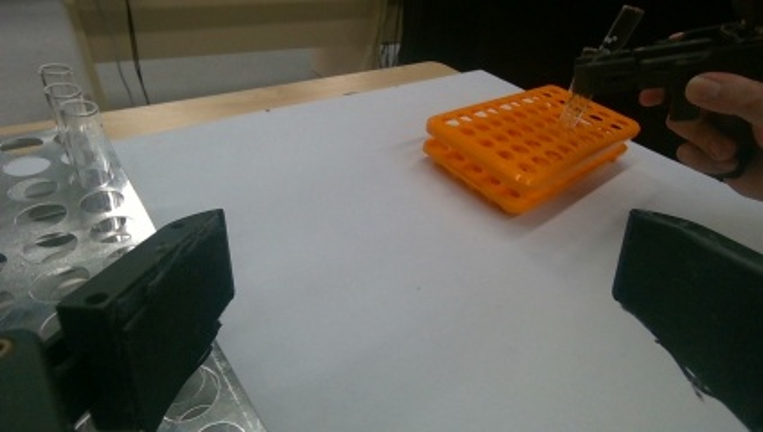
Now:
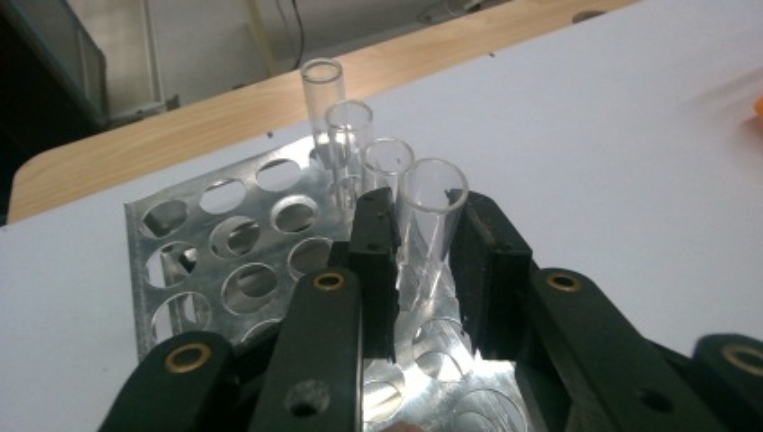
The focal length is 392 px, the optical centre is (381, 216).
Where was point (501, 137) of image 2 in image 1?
[257, 162]
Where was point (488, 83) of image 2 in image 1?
[259, 128]
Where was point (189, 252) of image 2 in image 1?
out of view
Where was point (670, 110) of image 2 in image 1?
[381, 150]
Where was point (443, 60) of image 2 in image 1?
[235, 115]
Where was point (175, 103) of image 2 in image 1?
out of view
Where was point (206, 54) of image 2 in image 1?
[31, 119]
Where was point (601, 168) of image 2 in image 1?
[324, 181]
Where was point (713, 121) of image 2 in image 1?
[405, 157]
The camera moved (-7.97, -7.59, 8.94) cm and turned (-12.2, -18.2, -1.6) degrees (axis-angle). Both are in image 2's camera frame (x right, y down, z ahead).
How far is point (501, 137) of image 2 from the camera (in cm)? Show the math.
In image 1: (257, 162)
Lens distortion: small
Corrected for the turn = (257, 162) rotated by (12.2, 18.2, 1.6) degrees = (386, 75)
Disparity in x = 386 − 501 = -115 px
Pixels from centre = 386 − 381 = 5 px
Depth = (focal length × move right − pixels from centre × move ahead) ÷ disparity = (392 × (-7.97) − 5 × 8.94) ÷ (-115) = (-3124.24 − 44.7) ÷ (-115) = -3168.94 ÷ (-115) = 27.6 cm
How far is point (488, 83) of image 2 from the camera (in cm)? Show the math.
In image 1: (259, 128)
Lens distortion: small
Corrected for the turn = (259, 128) rotated by (12.2, 18.2, 1.6) degrees = (387, 39)
Disparity in x = 387 − 488 = -101 px
Pixels from centre = 387 − 381 = 6 px
Depth = (focal length × move right − pixels from centre × move ahead) ÷ disparity = (392 × (-7.97) − 6 × 8.94) ÷ (-101) = (-3124.24 − 53.64) ÷ (-101) = -3177.88 ÷ (-101) = 31.5 cm
